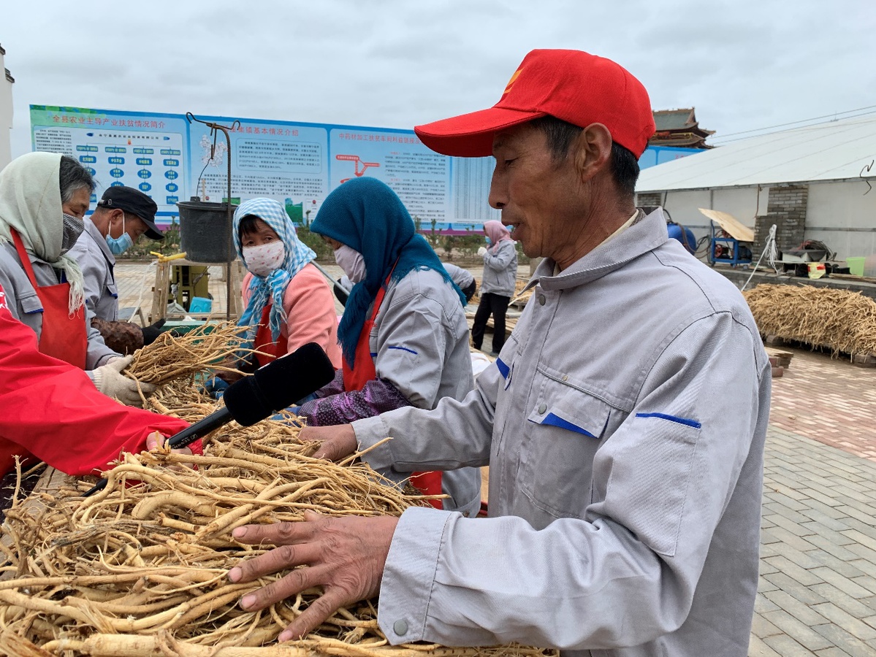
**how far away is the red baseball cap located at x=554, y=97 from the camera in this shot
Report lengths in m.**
0.94 m

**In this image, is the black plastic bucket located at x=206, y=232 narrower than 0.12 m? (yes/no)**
no

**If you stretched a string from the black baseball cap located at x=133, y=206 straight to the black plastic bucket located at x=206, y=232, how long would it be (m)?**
0.39 m

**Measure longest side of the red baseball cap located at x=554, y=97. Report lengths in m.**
0.27 m

